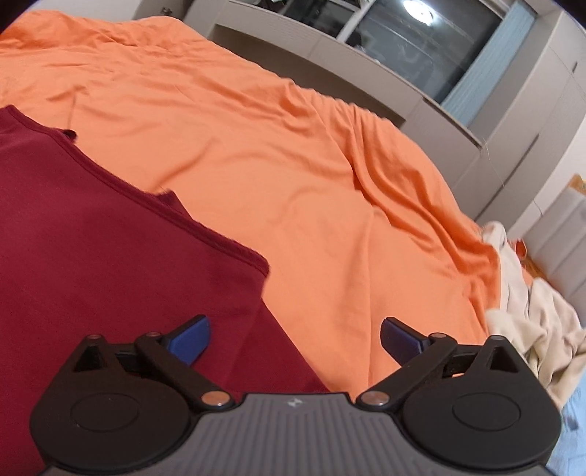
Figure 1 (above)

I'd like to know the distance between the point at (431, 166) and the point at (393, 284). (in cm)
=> About 44.8 cm.
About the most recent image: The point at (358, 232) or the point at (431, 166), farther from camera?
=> The point at (431, 166).
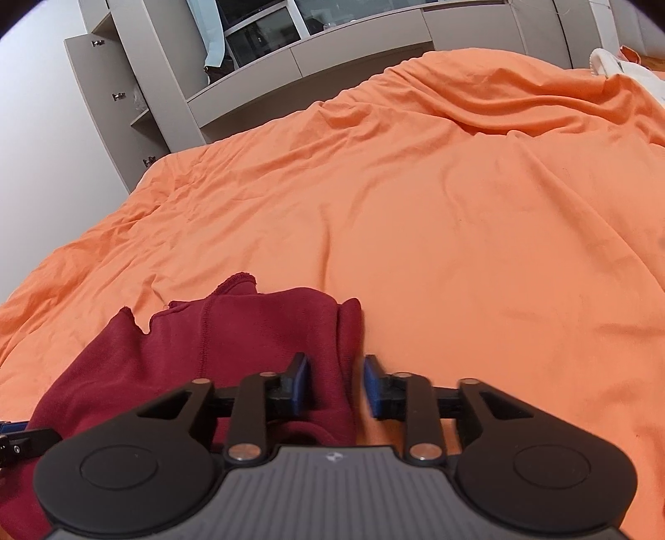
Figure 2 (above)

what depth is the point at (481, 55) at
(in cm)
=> About 42.0 cm.
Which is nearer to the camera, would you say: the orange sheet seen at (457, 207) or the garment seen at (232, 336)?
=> The garment.
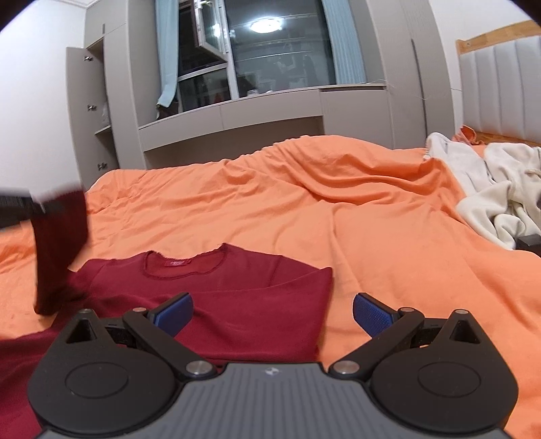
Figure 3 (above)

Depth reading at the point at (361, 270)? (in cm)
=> About 29.8 cm.
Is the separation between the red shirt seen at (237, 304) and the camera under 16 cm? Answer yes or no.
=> No.
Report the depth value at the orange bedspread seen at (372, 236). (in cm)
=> About 36.2 cm.
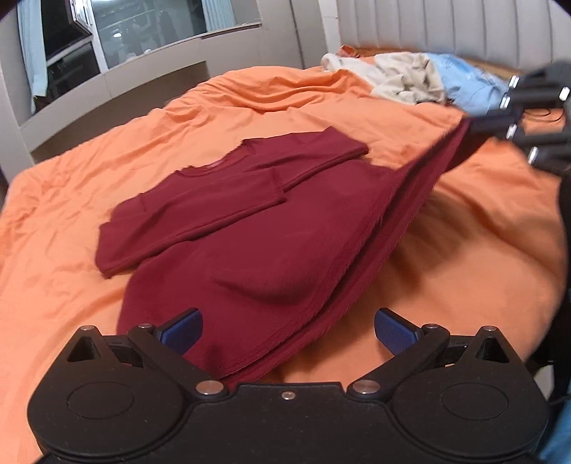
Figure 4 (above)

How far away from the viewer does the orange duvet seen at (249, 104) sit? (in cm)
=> About 80.2 cm.
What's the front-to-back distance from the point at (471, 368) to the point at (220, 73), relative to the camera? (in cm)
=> About 140.4 cm.
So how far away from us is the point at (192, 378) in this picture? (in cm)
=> About 6.4 cm.
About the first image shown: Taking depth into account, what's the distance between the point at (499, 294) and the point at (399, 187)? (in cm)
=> About 30.8 cm.
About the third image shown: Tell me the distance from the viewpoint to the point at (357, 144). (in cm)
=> About 65.2 cm.
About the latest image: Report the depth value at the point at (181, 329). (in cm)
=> About 11.3 cm.
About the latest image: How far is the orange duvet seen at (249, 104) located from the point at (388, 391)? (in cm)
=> About 92.0 cm.
